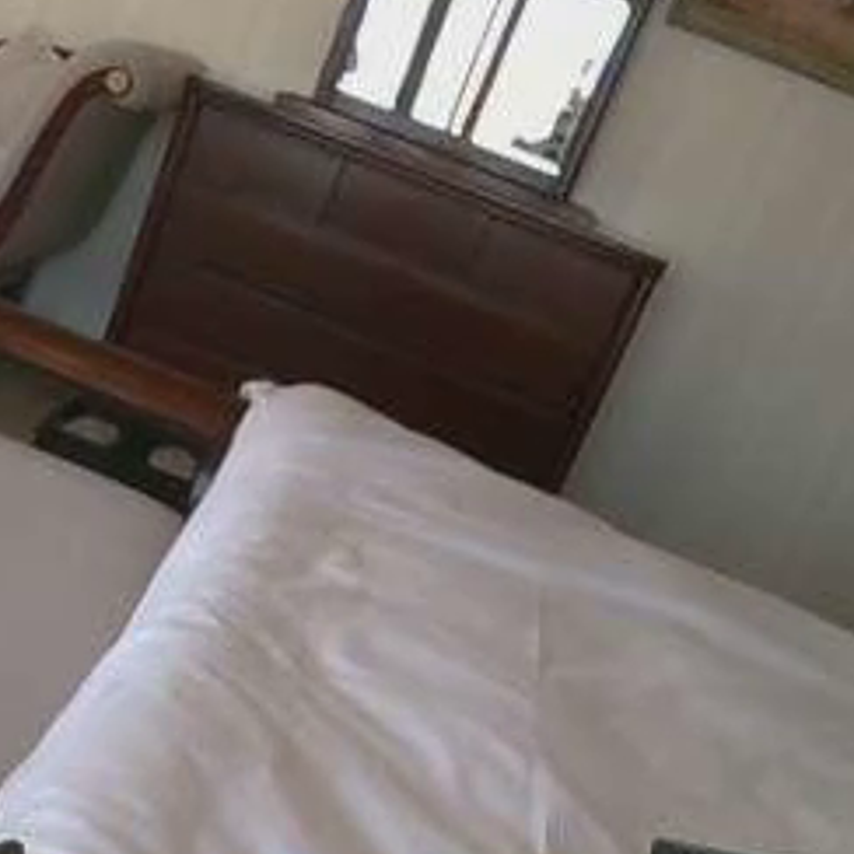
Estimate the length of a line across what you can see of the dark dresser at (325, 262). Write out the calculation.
True size ≈ 113.7 cm
Opposite edges: (153, 205), (618, 360)
Apparent size = √((618 - 153)² + (360 - 205)²) = 490 px
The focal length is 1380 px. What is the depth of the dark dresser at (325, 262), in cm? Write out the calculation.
Distance = focal length × true size / apparent size = 1380 × 113.7 / 490 = 320.2 cm
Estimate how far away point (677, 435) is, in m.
3.680
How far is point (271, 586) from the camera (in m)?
1.193
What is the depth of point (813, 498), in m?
3.675
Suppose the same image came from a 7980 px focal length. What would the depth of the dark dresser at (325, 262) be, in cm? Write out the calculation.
Distance = focal length × true size / apparent size = 7980 × 113.7 / 490 = 1851.7 cm
